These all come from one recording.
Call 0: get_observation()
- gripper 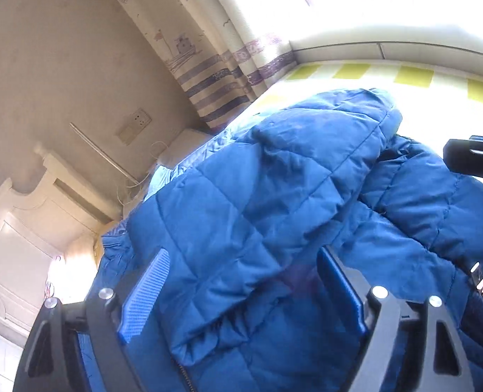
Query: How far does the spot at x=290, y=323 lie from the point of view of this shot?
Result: 11.6 cm
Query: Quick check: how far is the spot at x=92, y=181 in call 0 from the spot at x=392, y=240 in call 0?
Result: 114.2 cm
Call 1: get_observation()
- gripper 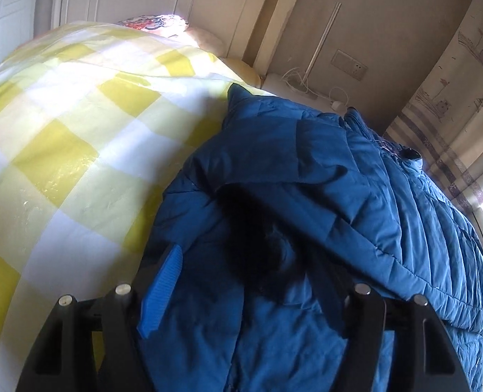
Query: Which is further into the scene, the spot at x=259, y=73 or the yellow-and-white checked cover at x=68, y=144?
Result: The spot at x=259, y=73
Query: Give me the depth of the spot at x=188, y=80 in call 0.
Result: 70.1 cm
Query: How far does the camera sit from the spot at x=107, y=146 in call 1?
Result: 15.7 cm
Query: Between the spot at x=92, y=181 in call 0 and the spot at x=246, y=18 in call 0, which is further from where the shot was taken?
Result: The spot at x=92, y=181 in call 0
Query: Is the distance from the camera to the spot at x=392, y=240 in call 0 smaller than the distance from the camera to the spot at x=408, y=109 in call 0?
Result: Yes
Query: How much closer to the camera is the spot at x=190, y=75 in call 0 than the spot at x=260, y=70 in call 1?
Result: 19.2 cm
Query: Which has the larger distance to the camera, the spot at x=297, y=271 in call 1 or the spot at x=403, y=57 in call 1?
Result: The spot at x=403, y=57 in call 1
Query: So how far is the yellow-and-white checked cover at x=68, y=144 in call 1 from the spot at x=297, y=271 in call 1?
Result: 18.8 cm
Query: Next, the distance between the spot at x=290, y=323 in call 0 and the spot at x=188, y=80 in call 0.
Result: 80.1 cm
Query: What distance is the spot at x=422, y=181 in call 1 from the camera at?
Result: 29.2 cm
